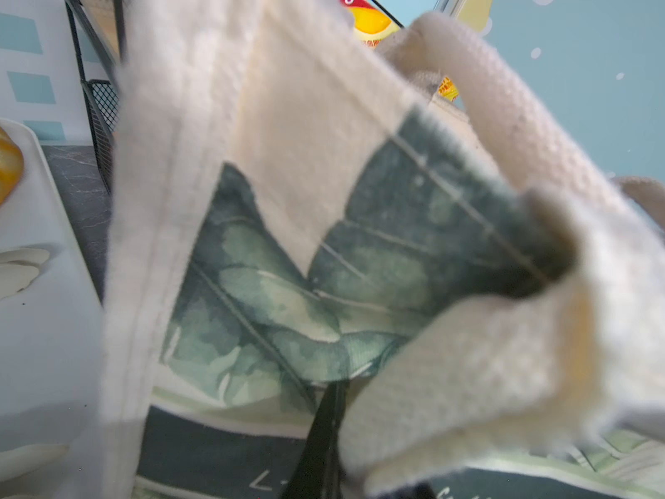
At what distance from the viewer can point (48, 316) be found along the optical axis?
232 millimetres

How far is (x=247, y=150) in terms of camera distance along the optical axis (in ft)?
0.18

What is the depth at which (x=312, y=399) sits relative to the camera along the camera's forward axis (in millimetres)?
98

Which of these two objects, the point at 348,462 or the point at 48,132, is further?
the point at 48,132

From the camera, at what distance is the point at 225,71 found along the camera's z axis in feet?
0.16

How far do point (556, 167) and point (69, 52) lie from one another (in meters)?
0.46

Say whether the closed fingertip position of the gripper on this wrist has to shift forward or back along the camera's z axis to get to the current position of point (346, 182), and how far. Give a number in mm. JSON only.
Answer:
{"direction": "back", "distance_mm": 42}

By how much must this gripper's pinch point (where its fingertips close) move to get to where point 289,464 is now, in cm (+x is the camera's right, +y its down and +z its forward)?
(-2.4, 2.9, 1.7)

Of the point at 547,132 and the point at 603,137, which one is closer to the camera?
the point at 547,132

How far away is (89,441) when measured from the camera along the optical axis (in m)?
0.20

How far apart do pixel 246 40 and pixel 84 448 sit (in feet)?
0.83

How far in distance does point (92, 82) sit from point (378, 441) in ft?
1.20

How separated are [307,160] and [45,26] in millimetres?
422

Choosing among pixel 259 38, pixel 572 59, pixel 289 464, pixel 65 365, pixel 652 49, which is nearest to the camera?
pixel 259 38

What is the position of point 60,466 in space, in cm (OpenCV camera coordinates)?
(-16.0, 12.0, 18.6)

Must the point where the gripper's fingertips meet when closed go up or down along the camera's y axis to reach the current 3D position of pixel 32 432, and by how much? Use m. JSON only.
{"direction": "down", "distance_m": 0.056}

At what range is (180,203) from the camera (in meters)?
0.06

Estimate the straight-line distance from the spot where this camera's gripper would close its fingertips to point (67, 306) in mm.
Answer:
258

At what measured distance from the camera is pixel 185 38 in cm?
4.5

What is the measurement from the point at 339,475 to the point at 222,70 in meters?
0.08

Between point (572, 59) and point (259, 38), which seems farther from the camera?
point (572, 59)

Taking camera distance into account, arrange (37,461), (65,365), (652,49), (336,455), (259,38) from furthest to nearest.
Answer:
(652,49), (65,365), (37,461), (336,455), (259,38)

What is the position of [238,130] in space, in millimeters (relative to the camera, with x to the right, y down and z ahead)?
(-17, -21, 53)

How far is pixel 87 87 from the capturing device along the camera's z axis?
273mm

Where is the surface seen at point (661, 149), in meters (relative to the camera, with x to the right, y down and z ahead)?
(0.480, -0.135, 0.358)

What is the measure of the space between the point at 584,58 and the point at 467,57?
0.56m

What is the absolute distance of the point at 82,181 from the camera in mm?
321
